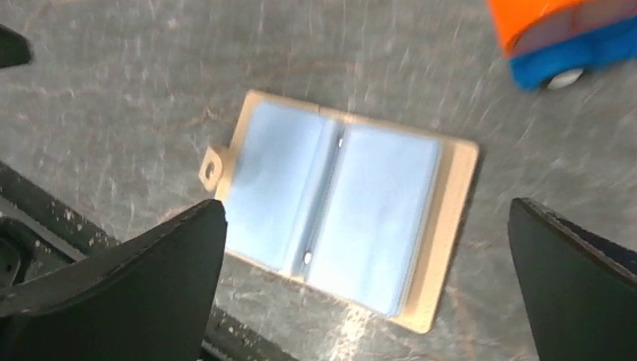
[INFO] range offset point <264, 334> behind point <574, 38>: 10.0cm
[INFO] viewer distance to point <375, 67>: 29.2cm
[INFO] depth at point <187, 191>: 34.9cm
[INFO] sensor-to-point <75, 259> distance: 39.6cm
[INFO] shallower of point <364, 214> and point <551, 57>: point <551, 57>
